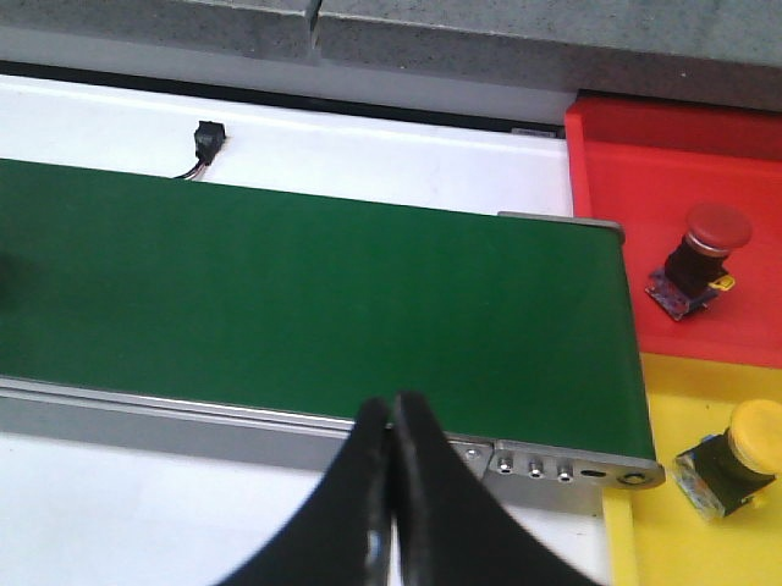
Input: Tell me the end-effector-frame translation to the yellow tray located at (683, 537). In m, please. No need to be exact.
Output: 0.15 m right, 0.17 m down, 0.16 m forward.
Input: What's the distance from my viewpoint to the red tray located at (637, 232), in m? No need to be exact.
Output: Around 0.47 m.
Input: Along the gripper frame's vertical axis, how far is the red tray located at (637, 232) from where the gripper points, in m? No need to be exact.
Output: 0.06 m down.
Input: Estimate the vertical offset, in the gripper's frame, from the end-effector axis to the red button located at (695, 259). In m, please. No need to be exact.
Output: 0.05 m down.
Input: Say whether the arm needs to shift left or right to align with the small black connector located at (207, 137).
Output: Left.
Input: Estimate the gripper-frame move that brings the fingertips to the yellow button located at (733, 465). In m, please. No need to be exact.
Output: 0.17 m right, 0.12 m down, 0.15 m forward.
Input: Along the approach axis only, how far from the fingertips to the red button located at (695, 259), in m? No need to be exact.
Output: Around 0.26 m.
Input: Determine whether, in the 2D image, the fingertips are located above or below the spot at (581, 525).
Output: Above.
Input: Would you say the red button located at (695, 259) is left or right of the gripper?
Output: Right.
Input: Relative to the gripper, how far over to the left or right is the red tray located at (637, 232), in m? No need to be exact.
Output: 0.19 m right.
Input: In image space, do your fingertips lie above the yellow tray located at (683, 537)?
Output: Yes.
